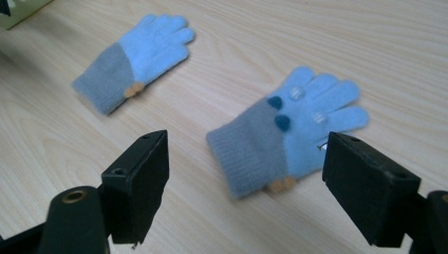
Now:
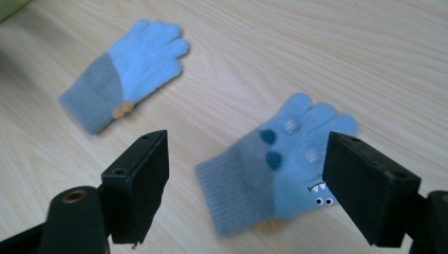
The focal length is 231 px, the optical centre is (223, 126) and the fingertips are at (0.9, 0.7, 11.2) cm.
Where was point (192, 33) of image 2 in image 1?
[197, 23]
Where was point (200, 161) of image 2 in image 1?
[211, 129]
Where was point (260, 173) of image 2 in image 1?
[270, 135]
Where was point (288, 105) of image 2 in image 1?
[292, 77]
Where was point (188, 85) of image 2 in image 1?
[195, 67]
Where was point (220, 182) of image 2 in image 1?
[232, 144]
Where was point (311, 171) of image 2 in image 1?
[319, 132]
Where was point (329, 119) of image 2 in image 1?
[331, 85]
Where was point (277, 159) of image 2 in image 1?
[286, 121]
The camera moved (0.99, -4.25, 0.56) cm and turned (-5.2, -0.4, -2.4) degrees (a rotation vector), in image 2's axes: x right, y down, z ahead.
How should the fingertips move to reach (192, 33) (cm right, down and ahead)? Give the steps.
Same point in image 1: (197, 23)
Lens distortion: small
Corrected for the turn = (197, 23) rotated by (5.2, 0.4, 2.4) degrees = (202, -4)
Shift in y = -4 − 33 = -37 px
Pixels from centre = -4 − 126 = -130 px
Depth = (focal length × move down − pixels from centre × move ahead) / shift = (231 × (-4.25) − (-130) × 0.56) / (-37) = (-981.75 − (-72.8)) / (-37) = -908.95 / (-37) = 24.6 cm
Right of the camera = (x − centre x) × depth / focal length = (192 − 223) × 24.6 / 231 = -3.3 cm
Down from the camera = (y − centre y) × depth / focal length = (33 − 126) × 24.6 / 231 = -9.9 cm
From the fingertips = (right, down, depth) − fingertips = (-3.3, -9.9, 24.6) − (0.9, 0.7, 11.2) = (-4.2, -10.6, 13.4) cm
If I closed now, would that point be between the fingertips? no
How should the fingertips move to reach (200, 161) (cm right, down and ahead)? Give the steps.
Same point in image 1: (211, 129)
Lens distortion: small
Corrected for the turn = (211, 129) rotated by (5.2, 0.4, 2.4) degrees = (213, 108)
Shift in y = 108 − 161 = -53 px
Pixels from centre = 108 − 126 = -18 px
Depth = (focal length × move down − pixels from centre × move ahead) / shift = (231 × (-4.25) − (-18) × 0.56) / (-53) = (-981.75 − (-10.08)) / (-53) = -971.67 / (-53) = 18.3 cm
Right of the camera = (x − centre x) × depth / focal length = (200 − 223) × 18.3 / 231 = -1.8 cm
Down from the camera = (y − centre y) × depth / focal length = (161 − 126) × 18.3 / 231 = 2.8 cm
From the fingertips = (right, down, depth) − fingertips = (-1.8, 2.8, 18.3) − (0.9, 0.7, 11.2) = (-2.7, 2.1, 7.1) cm
If I closed now, would that point be between the fingertips? no
